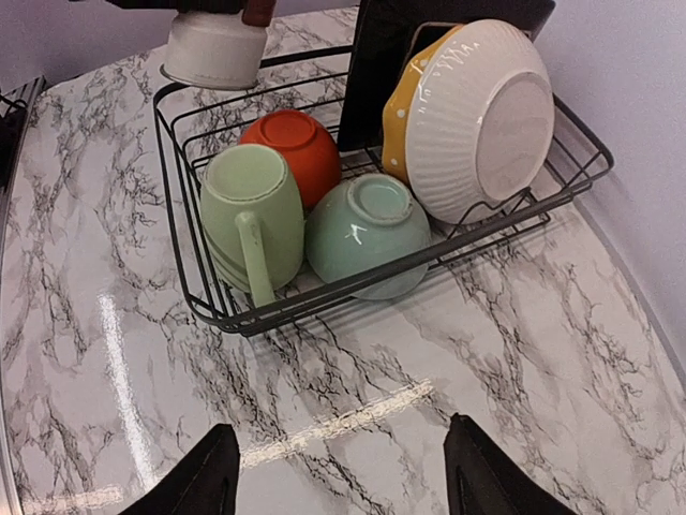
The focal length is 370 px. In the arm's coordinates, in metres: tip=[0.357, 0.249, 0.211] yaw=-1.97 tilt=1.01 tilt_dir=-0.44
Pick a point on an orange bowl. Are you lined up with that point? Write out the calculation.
Orange bowl: at (292, 133)
Where the gripper would land if lowered straight down: (321, 451)
Gap right in the image ≈ -0.033 m
Gap up in the image ≈ 0.263 m
Image right, in the arm's axes = (cos(yaw), sin(yaw)) = (cos(-1.97), sin(-1.97)) = (-0.389, -0.921)
Image up, in the arm's axes = (-sin(yaw), cos(yaw)) = (0.921, -0.389)
Move = gap right × image right + gap up × image up = -0.033 × (-0.389, -0.921) + 0.263 × (0.921, -0.389) = (0.255, -0.072) m
Goal = tip + move = (0.357, 0.249) + (0.255, -0.072) = (0.612, 0.177) m
Distance to move = √(0.255² + (-0.072)²) = 0.265 m
Lined up (within 0.02 m)? 0.265 ≥ 0.02, so no
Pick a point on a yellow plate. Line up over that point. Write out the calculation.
Yellow plate: at (397, 109)
Where the gripper would land if lowered straight down: (321, 451)
Gap right in the image ≈ 0.054 m
Gap up in the image ≈ 0.238 m
Image right, in the arm's axes = (cos(yaw), sin(yaw)) = (cos(-1.97), sin(-1.97)) = (-0.389, -0.921)
Image up, in the arm's axes = (-sin(yaw), cos(yaw)) = (0.921, -0.389)
Move = gap right × image right + gap up × image up = 0.054 × (-0.389, -0.921) + 0.238 × (0.921, -0.389) = (0.198, -0.142) m
Goal = tip + move = (0.357, 0.249) + (0.198, -0.142) = (0.555, 0.107) m
Distance to move = √(0.198² + (-0.142)²) = 0.244 m
Already lined up (within 0.02 m)? 0.244 ≥ 0.02, so no
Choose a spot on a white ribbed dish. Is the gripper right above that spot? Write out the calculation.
White ribbed dish: at (482, 112)
Where the gripper would land if lowered straight down: (321, 451)
Gap right in the image ≈ 0.115 m
Gap up in the image ≈ 0.217 m
Image right, in the arm's axes = (cos(yaw), sin(yaw)) = (cos(-1.97), sin(-1.97)) = (-0.389, -0.921)
Image up, in the arm's axes = (-sin(yaw), cos(yaw)) = (0.921, -0.389)
Move = gap right × image right + gap up × image up = 0.115 × (-0.389, -0.921) + 0.217 × (0.921, -0.389) = (0.155, -0.190) m
Goal = tip + move = (0.357, 0.249) + (0.155, -0.190) = (0.512, 0.059) m
Distance to move = √(0.155² + (-0.190)²) = 0.245 m
Lined up (within 0.02 m)? 0.245 ≥ 0.02, so no
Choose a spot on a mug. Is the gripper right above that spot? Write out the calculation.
Mug: at (251, 204)
Where the gripper would land if lowered straight down: (321, 451)
Gap right in the image ≈ -0.049 m
Gap up in the image ≈ 0.139 m
Image right, in the arm's axes = (cos(yaw), sin(yaw)) = (cos(-1.97), sin(-1.97)) = (-0.389, -0.921)
Image up, in the arm's axes = (-sin(yaw), cos(yaw)) = (0.921, -0.389)
Move = gap right × image right + gap up × image up = -0.049 × (-0.389, -0.921) + 0.139 × (0.921, -0.389) = (0.147, -0.009) m
Goal = tip + move = (0.357, 0.249) + (0.147, -0.009) = (0.504, 0.240) m
Distance to move = √(0.147² + (-0.009)²) = 0.147 m
Lined up (within 0.02 m)? 0.147 ≥ 0.02, so no
